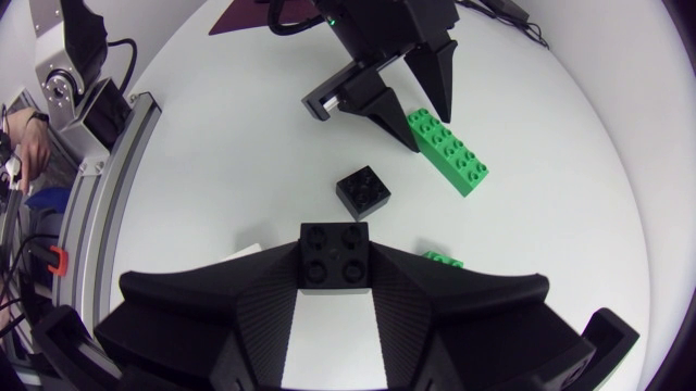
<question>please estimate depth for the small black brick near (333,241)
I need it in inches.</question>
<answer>4.3 in</answer>
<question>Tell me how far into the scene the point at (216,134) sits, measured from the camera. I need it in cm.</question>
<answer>23.8 cm</answer>
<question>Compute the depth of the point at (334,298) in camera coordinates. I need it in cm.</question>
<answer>17.0 cm</answer>
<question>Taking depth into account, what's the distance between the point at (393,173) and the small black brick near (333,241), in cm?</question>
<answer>13.0 cm</answer>
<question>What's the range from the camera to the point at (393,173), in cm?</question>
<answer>22.2 cm</answer>
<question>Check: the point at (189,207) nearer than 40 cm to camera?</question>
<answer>Yes</answer>
